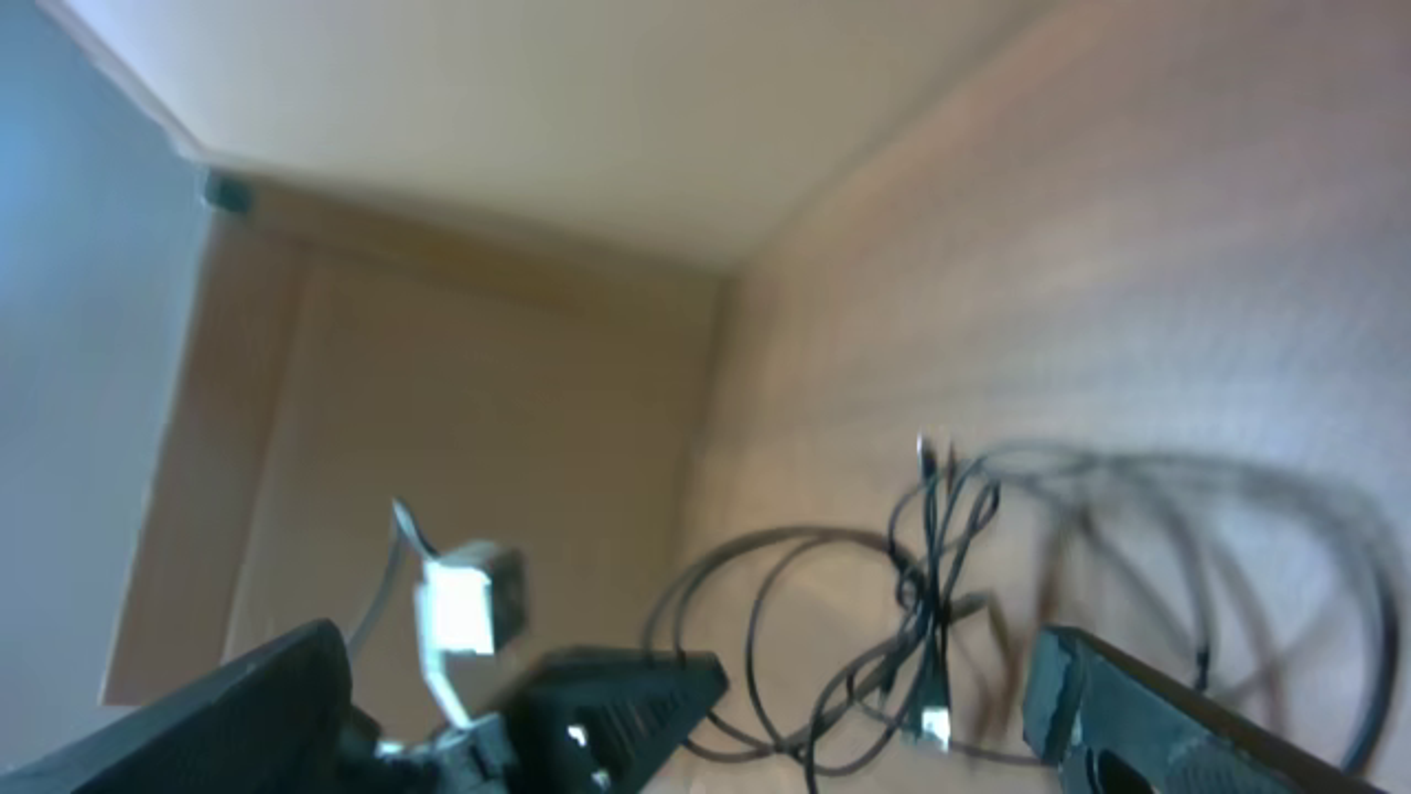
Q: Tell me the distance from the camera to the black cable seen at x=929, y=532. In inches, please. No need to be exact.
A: Roughly 17 inches.
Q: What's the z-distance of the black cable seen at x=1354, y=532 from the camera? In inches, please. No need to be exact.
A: Roughly 8 inches.
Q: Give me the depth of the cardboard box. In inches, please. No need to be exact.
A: Roughly 40 inches.
